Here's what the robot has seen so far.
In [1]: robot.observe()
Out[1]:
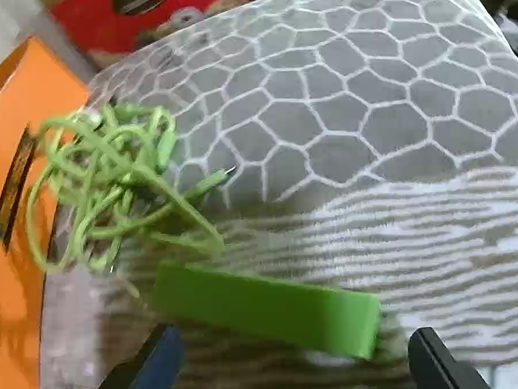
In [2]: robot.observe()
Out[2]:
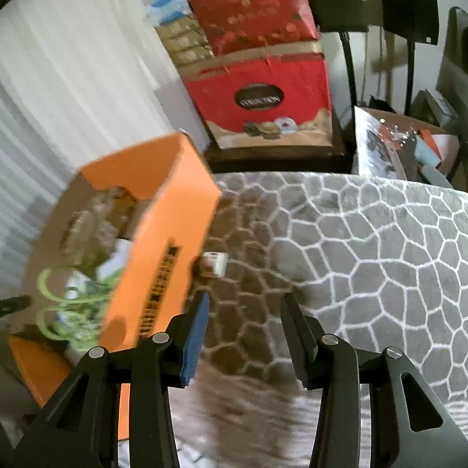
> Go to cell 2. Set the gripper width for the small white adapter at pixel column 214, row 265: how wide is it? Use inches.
Somewhere near 1.1 in.
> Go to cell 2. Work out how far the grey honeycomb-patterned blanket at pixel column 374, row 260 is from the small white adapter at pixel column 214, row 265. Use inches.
Estimated: 6.1 in.
